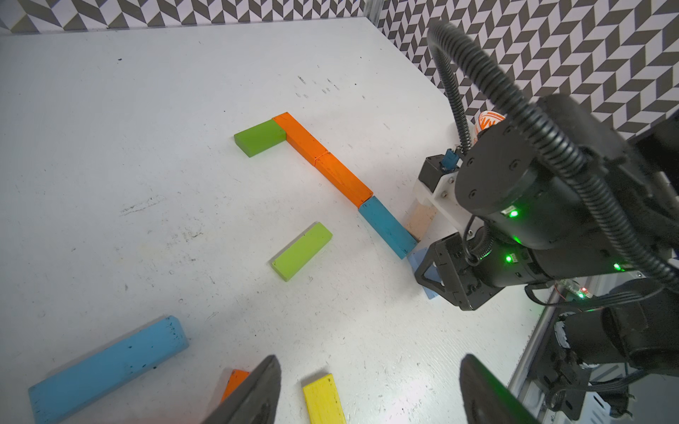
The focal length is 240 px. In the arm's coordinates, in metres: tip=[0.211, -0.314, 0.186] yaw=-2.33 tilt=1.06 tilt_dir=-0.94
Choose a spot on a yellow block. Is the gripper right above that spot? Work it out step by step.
Yellow block: pixel (324, 405)
Going straight down, the gripper lands at: (308, 375)
Gap right in the picture ≈ 0.015 m
Gap up in the picture ≈ -0.023 m
Picture right, in the arm's axes = (cos(yaw), sin(yaw)) = (cos(-2.33), sin(-2.33)) = (-0.688, -0.725)
Picture up, in the arm's axes = (-sin(yaw), cos(yaw)) = (0.725, -0.688)
Move = gap right · picture right + gap up · picture up = 0.015 · (-0.688, -0.725) + (-0.023) · (0.725, -0.688) = (-0.027, 0.005) m
New position = tip + move = (0.211, -0.314) + (-0.027, 0.005) = (0.184, -0.309) m
Length of the move = √((-0.027)² + 0.005²) = 0.027 m
Lined up (within 0.02 m)? 0.027 ≥ 0.02, so no
